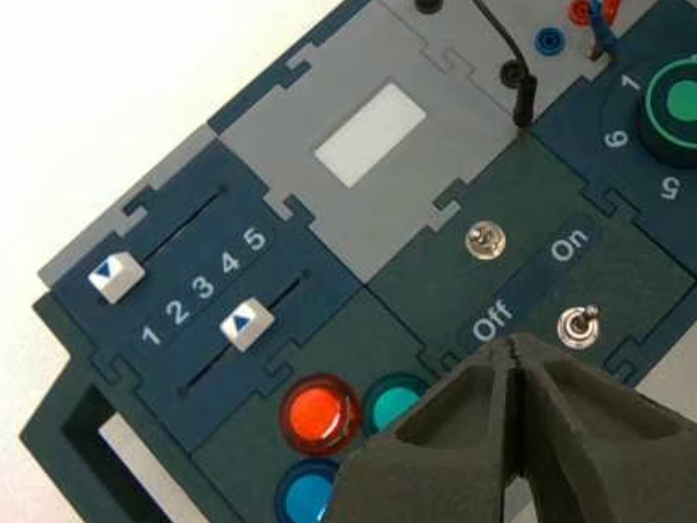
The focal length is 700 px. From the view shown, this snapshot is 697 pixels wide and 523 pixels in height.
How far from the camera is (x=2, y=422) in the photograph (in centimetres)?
41.6

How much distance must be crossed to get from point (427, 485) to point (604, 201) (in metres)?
0.239

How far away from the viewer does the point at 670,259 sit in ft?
0.910

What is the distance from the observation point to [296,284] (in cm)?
31.0

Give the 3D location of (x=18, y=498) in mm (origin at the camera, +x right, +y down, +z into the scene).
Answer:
(-171, 125, 404)

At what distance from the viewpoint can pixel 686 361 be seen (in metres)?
0.348

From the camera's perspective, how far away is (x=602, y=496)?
75 mm

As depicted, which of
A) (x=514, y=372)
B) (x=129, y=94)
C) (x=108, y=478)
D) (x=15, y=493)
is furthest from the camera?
(x=129, y=94)

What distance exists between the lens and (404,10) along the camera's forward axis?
0.330 meters

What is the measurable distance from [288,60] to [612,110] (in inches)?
6.04

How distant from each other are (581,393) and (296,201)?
9.00 inches

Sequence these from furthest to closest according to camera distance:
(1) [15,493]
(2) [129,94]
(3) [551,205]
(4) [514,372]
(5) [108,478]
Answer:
(2) [129,94], (1) [15,493], (5) [108,478], (3) [551,205], (4) [514,372]

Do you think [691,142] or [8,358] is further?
[8,358]

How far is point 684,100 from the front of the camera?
271mm

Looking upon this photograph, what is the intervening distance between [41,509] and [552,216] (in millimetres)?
309

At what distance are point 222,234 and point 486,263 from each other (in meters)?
0.118

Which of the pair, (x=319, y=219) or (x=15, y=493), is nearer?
(x=319, y=219)

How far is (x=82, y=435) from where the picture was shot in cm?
33.4

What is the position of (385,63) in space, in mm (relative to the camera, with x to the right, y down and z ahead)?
(18, -93, 326)

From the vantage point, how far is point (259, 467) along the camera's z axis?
11.58 inches

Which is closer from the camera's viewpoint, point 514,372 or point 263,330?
point 514,372

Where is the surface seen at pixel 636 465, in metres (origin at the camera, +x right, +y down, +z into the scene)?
(0.034, 0.024, 0.078)

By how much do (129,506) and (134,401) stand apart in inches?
1.76
